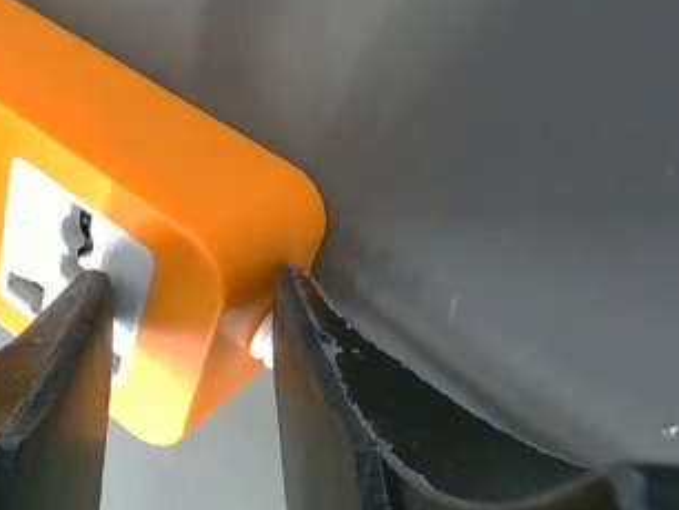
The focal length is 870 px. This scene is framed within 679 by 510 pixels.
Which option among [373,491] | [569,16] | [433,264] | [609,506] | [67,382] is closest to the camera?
[609,506]

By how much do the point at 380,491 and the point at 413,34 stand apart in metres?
0.084

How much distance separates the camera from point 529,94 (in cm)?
12.9

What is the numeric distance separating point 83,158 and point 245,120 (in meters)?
0.033

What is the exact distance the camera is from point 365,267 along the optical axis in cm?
15.6

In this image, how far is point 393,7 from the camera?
0.133m

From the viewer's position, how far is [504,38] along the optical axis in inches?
4.99

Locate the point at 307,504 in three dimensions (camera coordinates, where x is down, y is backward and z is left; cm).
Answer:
(2.8, -10.0, 0.4)

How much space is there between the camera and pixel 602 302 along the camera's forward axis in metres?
0.137

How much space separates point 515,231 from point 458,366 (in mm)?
28

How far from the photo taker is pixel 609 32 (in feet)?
0.393

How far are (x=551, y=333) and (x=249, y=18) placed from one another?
2.80 inches

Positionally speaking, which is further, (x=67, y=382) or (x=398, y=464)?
(x=67, y=382)

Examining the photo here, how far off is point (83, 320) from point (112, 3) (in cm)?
7.4

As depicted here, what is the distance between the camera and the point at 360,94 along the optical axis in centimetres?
14.2

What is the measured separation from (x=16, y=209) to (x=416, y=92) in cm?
7.1

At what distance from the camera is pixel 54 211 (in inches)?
5.58

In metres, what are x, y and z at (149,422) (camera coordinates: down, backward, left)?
(0.029, -0.153, 0.033)

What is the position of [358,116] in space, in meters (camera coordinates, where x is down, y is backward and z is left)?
(-0.023, -0.144, -0.003)

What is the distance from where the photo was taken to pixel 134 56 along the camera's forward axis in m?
0.162

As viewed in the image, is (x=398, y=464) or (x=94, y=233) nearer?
(x=398, y=464)

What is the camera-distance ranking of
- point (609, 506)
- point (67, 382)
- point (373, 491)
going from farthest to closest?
point (67, 382)
point (373, 491)
point (609, 506)

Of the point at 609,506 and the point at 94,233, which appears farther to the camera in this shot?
the point at 94,233
